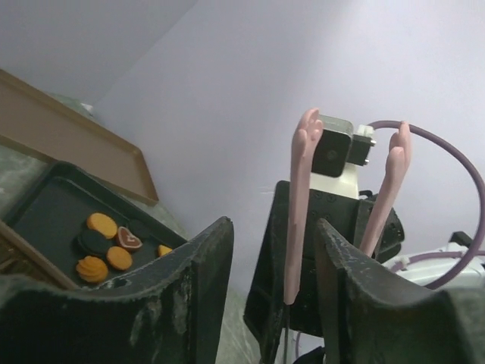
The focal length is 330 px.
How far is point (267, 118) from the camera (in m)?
0.776
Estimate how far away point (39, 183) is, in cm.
45.4
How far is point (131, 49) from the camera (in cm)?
76.4
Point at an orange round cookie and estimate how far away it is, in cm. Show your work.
Pixel: (101, 223)
Edges: (89, 216), (116, 232)
Apparent span = √((116 − 89)² + (232 − 216)²) = 31 px
Physical span ≈ 4.7 cm
Depth = focal length × physical span ÷ apparent span = 330 × 4.7 ÷ 31 = 50.0 cm
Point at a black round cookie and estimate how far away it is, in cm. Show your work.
Pixel: (94, 243)
Edges: (82, 232), (105, 253)
Apparent span = √((105 − 82)² + (253 − 232)²) = 31 px
Physical span ≈ 4.4 cm
Depth = focal length × physical span ÷ apparent span = 330 × 4.4 ÷ 31 = 46.8 cm
